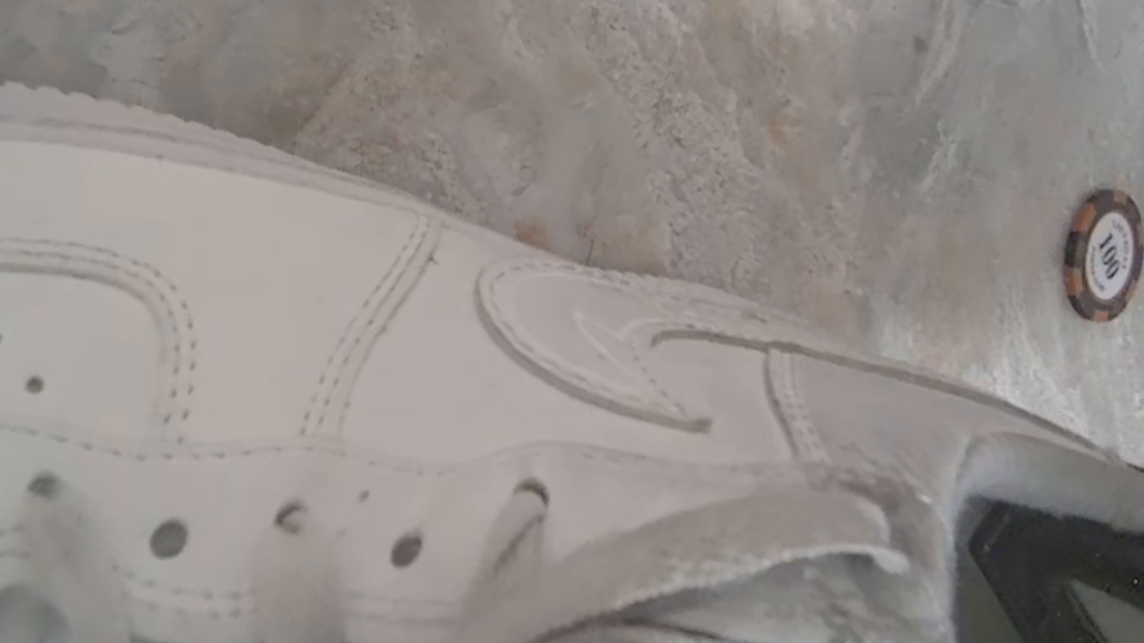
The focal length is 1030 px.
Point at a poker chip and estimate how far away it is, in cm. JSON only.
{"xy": [1111, 227], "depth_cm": 32.1}
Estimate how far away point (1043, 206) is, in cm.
30.2
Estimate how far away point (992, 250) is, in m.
0.291
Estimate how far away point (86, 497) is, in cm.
11.7
